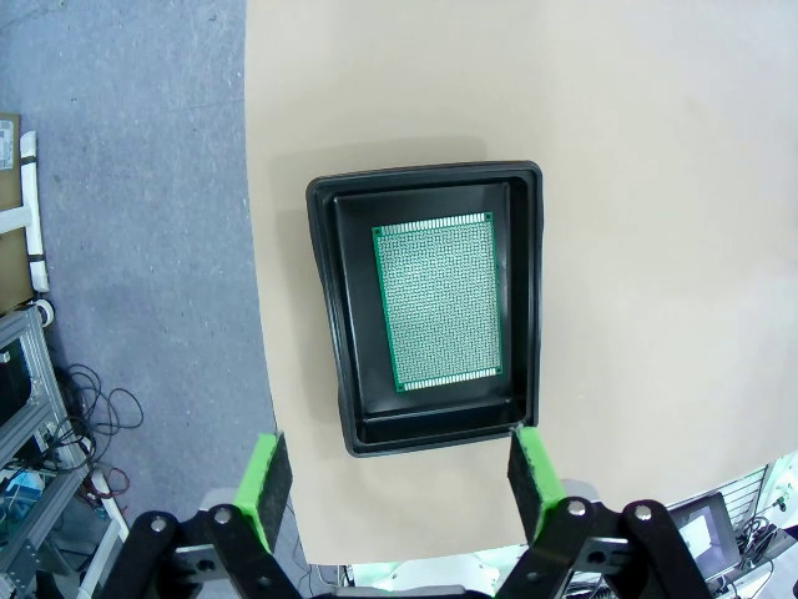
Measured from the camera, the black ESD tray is 13 inches away.
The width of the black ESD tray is 5 inches.
